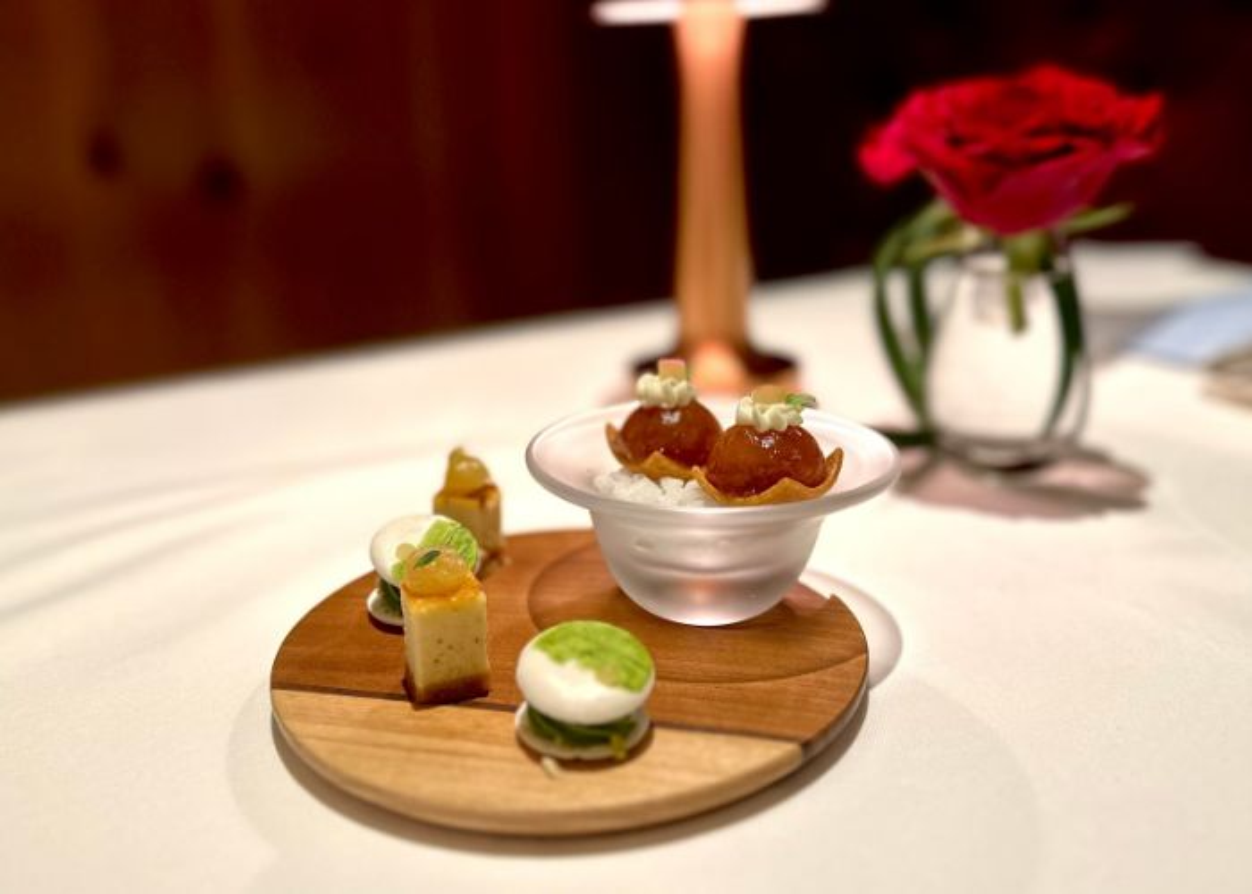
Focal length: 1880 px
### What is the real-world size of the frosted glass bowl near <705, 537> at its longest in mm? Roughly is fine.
103 mm

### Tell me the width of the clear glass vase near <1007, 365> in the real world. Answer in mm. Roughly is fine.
61 mm

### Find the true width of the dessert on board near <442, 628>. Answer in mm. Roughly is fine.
22 mm

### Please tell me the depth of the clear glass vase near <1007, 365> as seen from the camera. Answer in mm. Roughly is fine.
704 mm

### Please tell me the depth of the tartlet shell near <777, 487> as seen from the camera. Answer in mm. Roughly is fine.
537 mm

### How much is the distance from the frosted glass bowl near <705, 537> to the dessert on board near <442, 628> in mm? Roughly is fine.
79 mm

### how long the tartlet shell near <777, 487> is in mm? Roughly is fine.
38 mm

